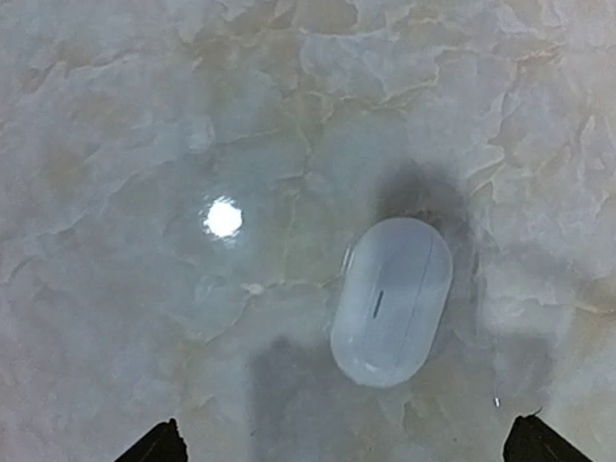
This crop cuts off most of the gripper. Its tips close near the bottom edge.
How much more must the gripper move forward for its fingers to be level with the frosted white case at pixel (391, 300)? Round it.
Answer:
I'd say 3 in.
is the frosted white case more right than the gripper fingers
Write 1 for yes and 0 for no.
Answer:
1
